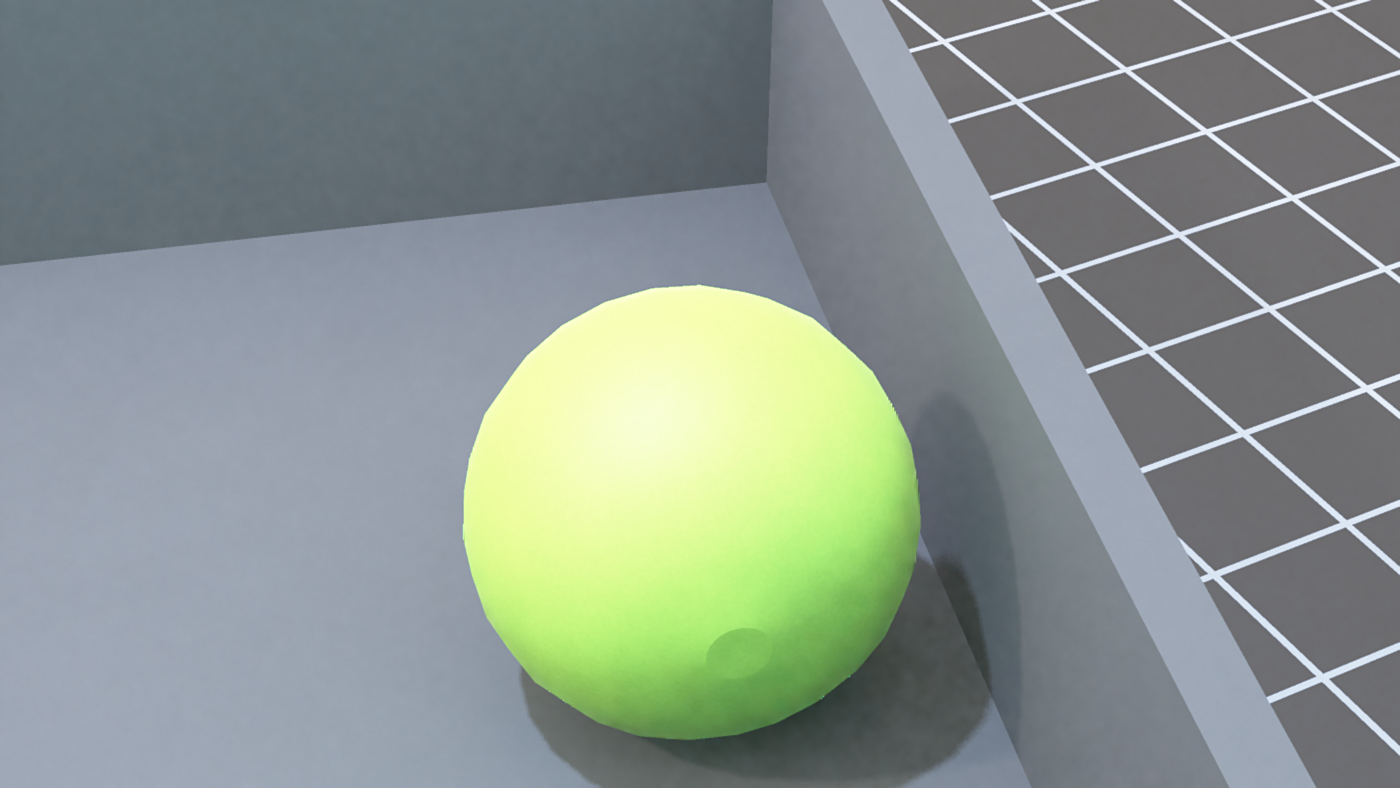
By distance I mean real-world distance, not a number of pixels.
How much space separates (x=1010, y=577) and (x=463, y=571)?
11.3 cm

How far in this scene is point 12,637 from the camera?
0.524 metres

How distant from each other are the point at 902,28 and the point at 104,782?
0.323 metres

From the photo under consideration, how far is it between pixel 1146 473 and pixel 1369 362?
0.068 meters

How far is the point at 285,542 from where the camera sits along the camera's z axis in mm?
547

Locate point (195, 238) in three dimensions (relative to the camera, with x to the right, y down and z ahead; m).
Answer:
(-0.116, -0.036, 0.629)

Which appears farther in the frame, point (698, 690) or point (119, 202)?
point (119, 202)

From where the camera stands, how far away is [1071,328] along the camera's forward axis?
0.614m

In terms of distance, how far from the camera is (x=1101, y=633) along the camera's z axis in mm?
446

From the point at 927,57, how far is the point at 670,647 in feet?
0.940

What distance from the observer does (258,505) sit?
55.6 centimetres

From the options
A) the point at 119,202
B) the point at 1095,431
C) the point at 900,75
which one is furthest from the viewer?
the point at 119,202

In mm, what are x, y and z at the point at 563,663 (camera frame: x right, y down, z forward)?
(-23, 46, 470)

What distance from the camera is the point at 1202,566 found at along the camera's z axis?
55.0cm

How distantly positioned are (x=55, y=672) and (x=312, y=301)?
12.6 cm

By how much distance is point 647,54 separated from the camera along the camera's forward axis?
2.053 feet

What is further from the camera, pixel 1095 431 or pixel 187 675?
pixel 187 675

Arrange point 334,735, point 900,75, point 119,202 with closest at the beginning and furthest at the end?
point 334,735 → point 900,75 → point 119,202

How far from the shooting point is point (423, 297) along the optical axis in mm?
615

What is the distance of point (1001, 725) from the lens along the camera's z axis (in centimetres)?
50.9

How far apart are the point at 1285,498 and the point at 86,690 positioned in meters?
0.245

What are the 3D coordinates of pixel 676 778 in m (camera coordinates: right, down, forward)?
(-0.004, 0.070, 0.497)
